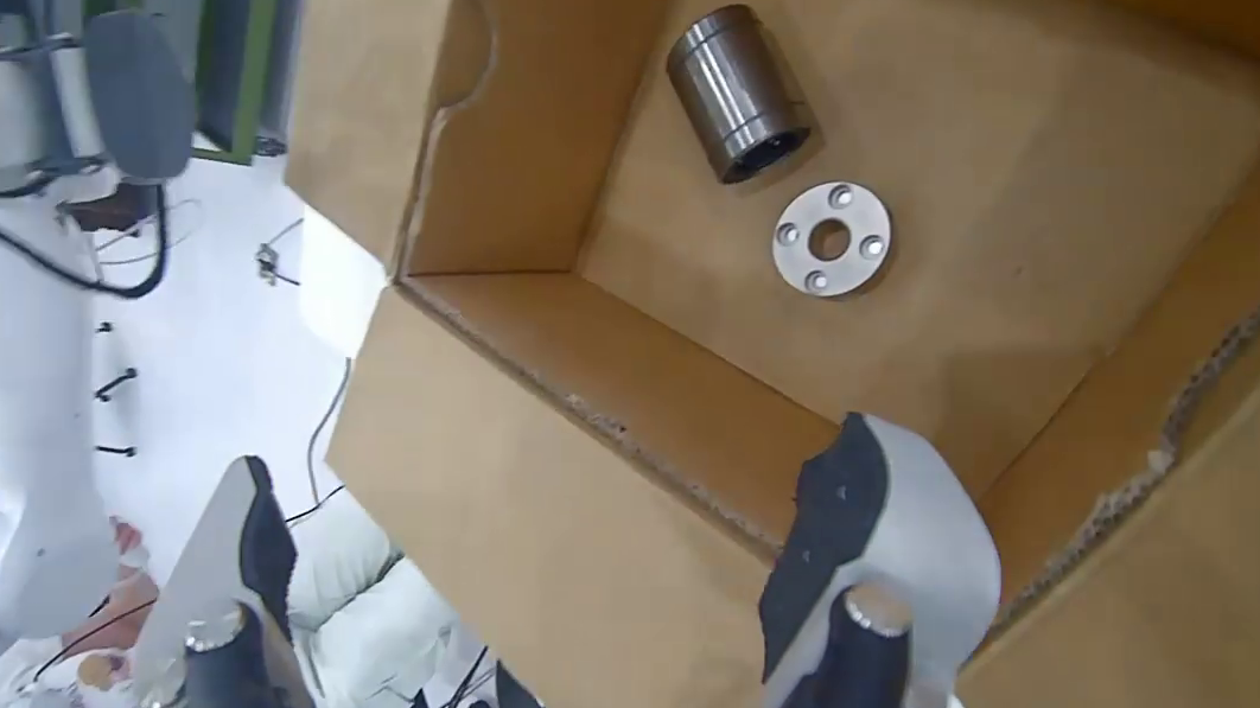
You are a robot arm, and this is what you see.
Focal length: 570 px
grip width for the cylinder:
51 millimetres
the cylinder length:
83 millimetres
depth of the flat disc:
296 millimetres
